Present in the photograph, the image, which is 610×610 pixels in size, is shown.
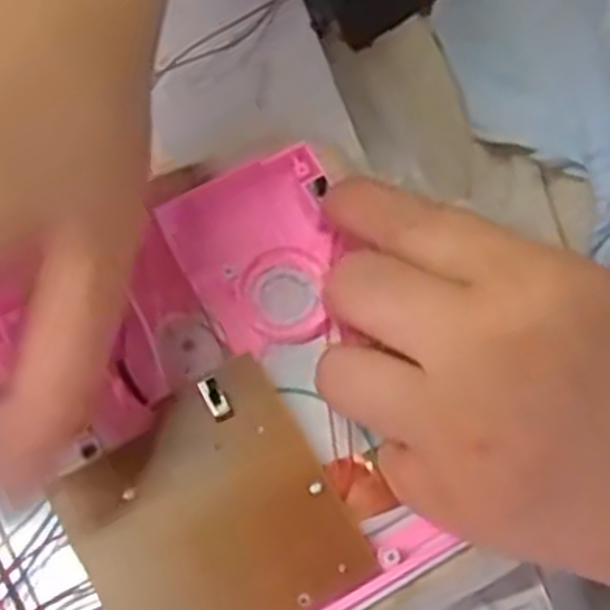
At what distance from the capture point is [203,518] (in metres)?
0.271

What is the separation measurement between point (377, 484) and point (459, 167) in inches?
6.47

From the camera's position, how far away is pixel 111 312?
217mm

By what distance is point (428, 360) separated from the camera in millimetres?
242

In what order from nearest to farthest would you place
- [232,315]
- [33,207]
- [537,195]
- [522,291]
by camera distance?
[33,207]
[522,291]
[232,315]
[537,195]

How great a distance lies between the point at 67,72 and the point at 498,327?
0.386 ft

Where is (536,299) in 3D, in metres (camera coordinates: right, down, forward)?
(0.057, -0.001, 0.238)

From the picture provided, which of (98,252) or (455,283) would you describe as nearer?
(98,252)

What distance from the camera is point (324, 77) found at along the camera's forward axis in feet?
1.180

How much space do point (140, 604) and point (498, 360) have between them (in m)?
0.120

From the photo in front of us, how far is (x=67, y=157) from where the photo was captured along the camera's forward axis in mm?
209

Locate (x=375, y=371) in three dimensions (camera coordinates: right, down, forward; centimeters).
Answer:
(1.9, 1.7, 25.2)

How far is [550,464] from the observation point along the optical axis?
0.761 ft

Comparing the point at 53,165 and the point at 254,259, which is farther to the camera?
the point at 254,259

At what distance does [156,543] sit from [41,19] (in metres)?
0.144

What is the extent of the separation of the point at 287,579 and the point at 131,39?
0.149 meters

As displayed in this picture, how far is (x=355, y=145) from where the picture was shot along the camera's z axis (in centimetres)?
34.2

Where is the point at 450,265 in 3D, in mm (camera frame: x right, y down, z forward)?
(38, -10, 251)

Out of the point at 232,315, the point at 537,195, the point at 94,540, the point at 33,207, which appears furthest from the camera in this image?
the point at 537,195

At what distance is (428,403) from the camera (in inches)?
9.53

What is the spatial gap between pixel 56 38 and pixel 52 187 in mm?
32

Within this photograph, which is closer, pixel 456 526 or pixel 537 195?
pixel 456 526

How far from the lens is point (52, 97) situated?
206 millimetres
